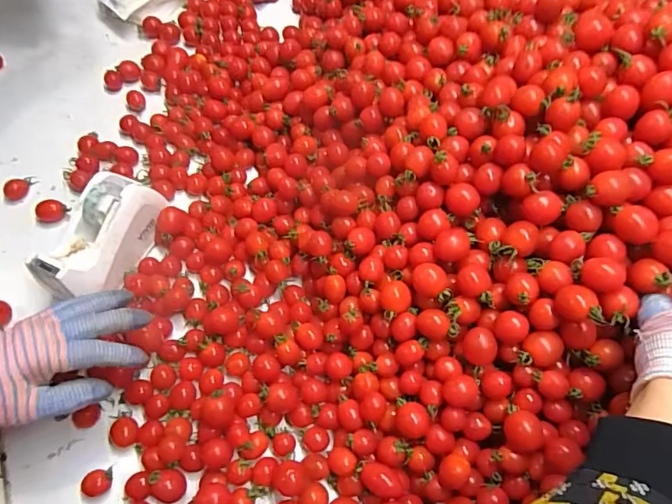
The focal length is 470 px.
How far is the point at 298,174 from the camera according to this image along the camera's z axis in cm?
52.7

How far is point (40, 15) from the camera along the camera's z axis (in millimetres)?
744

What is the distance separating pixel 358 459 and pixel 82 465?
25.2 centimetres

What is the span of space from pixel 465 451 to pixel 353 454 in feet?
0.315

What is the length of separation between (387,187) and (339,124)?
0.353 feet

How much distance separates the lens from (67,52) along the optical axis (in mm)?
704

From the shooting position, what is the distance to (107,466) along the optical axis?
42.0cm

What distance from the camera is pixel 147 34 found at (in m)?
0.704

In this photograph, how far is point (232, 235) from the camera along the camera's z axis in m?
0.520

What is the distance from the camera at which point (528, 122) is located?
0.416 meters

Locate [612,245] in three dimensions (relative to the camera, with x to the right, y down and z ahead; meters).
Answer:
(0.219, -0.005, 0.360)

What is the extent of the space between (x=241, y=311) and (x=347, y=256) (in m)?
0.120

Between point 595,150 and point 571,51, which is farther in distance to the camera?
point 571,51

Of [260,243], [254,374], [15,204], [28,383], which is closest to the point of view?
[28,383]

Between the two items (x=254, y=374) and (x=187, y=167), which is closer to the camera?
(x=254, y=374)

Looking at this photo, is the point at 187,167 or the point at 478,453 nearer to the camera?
the point at 478,453

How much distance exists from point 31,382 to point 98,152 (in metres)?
0.319

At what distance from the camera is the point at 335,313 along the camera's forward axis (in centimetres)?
45.1

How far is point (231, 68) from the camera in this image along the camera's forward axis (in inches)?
24.58

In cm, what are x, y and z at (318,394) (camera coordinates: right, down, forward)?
(-1.5, 13.3, 42.7)

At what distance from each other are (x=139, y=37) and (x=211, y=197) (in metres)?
0.314

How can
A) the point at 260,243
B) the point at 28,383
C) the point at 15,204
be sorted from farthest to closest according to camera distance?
the point at 15,204 > the point at 260,243 > the point at 28,383

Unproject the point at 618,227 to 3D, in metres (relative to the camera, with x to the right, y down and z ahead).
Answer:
(0.222, -0.018, 0.359)
